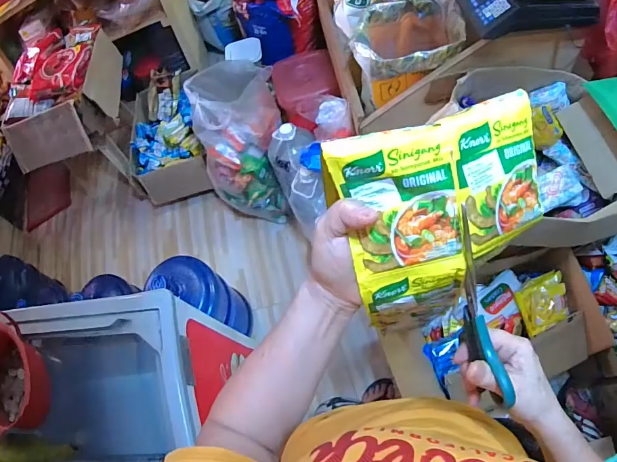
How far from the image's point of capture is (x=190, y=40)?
5.401 feet

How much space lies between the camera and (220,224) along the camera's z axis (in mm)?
1599

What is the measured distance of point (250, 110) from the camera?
1321 mm

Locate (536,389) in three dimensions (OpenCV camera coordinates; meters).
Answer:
(0.191, 0.147, 0.307)

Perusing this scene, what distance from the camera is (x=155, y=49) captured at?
1.66 m

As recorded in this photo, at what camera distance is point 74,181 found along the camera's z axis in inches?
67.50

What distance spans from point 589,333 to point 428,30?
3.065 feet

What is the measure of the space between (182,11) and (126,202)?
33.55 inches

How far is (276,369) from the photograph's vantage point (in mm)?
356

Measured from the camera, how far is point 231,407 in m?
0.37

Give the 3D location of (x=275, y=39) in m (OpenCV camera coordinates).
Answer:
(-0.161, -0.755, 1.548)

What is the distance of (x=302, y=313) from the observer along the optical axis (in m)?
0.36

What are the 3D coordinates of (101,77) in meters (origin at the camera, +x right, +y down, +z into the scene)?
(-0.768, -0.503, 1.278)

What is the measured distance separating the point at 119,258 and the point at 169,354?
1.09 m

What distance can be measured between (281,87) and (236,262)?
0.65 meters

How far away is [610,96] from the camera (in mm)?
710
